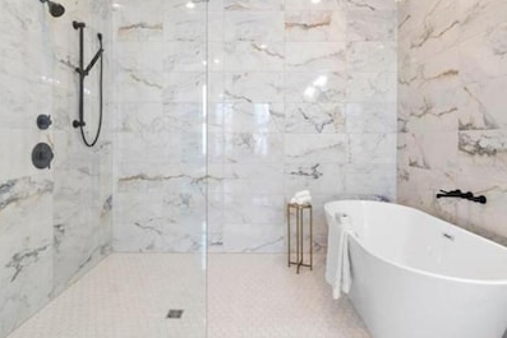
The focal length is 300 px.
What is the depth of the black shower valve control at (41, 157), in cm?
178.0
